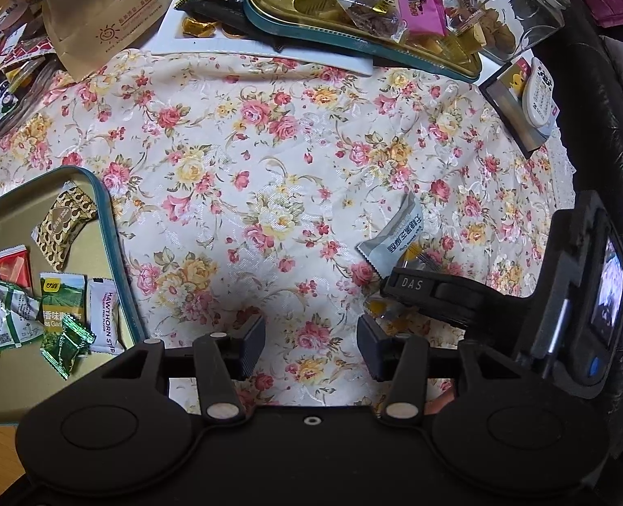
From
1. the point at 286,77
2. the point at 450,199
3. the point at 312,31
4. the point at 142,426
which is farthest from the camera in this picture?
the point at 450,199

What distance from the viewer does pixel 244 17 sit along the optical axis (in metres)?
0.222

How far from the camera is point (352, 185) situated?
27.1 cm

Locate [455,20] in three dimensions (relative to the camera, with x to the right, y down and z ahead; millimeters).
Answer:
(180, -292, 265)

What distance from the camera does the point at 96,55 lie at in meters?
0.194

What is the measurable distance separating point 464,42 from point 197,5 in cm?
31.5

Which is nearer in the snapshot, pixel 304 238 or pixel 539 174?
pixel 304 238

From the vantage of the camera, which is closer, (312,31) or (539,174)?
(312,31)

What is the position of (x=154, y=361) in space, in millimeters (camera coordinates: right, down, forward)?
(-47, 33, 79)

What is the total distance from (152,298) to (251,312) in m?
0.086

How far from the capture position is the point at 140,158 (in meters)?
0.228

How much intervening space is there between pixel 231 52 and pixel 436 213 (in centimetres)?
25.8

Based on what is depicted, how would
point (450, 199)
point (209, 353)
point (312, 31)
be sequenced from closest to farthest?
1. point (209, 353)
2. point (312, 31)
3. point (450, 199)

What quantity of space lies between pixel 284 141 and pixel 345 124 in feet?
0.212

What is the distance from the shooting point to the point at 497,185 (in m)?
0.322

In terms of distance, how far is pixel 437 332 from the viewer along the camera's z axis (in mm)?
287

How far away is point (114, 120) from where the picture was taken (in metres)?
0.219

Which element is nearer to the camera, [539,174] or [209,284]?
[209,284]

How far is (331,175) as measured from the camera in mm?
268

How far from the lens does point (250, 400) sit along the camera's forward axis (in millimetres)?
239

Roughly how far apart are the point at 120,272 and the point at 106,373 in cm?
16.6

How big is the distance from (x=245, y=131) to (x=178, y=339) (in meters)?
0.189

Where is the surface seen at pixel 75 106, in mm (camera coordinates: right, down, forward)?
(-219, -135, 192)
